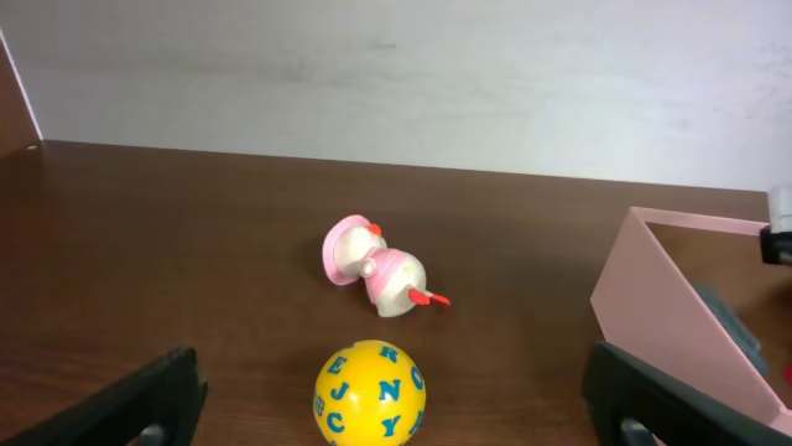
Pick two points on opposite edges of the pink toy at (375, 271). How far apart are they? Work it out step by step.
True size ≈ 10.0 cm
Edges: (329, 231), (413, 304)
Apparent size = √((413 − 329)² + (304 − 231)²) = 111 px
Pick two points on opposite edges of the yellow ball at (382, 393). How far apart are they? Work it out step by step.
True size ≈ 6.5 cm
Edges: (314, 393), (425, 393)
Apparent size = 425 − 314 = 111 px
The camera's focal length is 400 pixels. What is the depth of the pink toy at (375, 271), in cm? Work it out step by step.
Depth = focal length × true size ÷ apparent size = 400 × 10.0 ÷ 111 = 36.0 cm
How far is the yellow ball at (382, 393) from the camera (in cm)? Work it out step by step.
Depth = focal length × true size ÷ apparent size = 400 × 6.5 ÷ 111 = 23.4 cm
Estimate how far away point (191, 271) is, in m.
0.374
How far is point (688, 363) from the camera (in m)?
0.226
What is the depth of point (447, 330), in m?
0.337
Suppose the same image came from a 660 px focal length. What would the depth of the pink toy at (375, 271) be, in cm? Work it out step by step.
Depth = focal length × true size ÷ apparent size = 660 × 10.0 ÷ 111 = 59.5 cm
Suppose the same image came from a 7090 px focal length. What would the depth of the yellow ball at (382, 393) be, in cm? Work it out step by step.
Depth = focal length × true size ÷ apparent size = 7090 × 6.5 ÷ 111 = 415.2 cm
